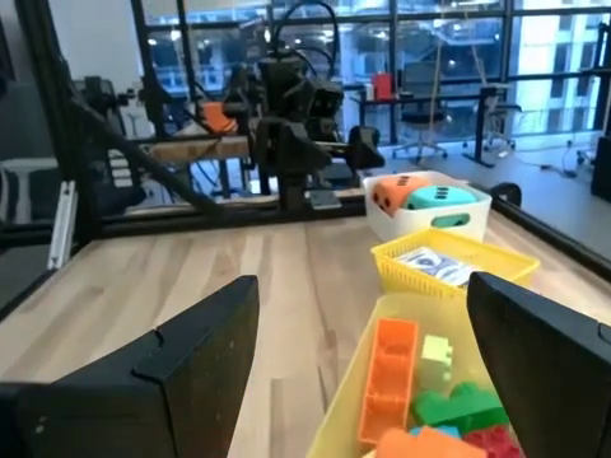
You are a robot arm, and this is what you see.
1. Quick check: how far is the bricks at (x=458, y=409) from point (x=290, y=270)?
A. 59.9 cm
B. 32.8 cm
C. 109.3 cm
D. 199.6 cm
B
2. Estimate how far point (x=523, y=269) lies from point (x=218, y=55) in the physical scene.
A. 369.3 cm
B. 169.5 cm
A
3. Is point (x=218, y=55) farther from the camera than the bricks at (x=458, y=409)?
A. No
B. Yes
B
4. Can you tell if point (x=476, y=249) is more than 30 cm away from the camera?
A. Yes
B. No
A
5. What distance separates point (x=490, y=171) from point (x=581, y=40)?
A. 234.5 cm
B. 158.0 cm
B
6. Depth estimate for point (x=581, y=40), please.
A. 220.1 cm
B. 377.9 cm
B
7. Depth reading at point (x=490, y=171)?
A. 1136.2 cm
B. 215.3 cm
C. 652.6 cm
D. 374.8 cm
D
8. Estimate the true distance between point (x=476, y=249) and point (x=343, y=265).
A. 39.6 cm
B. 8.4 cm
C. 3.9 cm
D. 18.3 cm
D
